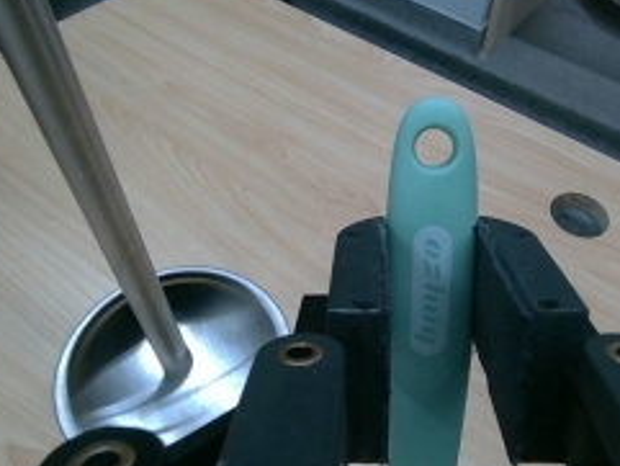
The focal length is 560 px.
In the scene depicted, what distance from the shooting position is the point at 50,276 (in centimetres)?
42.4

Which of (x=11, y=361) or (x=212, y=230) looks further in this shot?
(x=212, y=230)

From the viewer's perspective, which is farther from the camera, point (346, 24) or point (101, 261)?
point (346, 24)

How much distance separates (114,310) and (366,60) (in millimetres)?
350

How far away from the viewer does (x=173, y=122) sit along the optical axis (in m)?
0.53

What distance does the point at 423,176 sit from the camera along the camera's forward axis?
94 millimetres

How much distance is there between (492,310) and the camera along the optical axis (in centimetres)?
8.7

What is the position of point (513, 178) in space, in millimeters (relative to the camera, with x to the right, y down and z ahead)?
(178, -47, 471)

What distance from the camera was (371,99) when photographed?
54.0 cm

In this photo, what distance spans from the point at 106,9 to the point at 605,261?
572 millimetres

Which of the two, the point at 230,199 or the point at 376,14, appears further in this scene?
the point at 376,14

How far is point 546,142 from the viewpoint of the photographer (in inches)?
19.57

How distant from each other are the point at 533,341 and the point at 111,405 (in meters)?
0.34

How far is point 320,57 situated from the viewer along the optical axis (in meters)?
0.58

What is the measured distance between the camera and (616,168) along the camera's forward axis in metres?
0.47

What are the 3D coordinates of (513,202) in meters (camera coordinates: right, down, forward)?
(0.172, -0.026, 0.455)

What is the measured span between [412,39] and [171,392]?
151.2 cm

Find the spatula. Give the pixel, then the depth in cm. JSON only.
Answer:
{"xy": [430, 305], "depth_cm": 10.0}
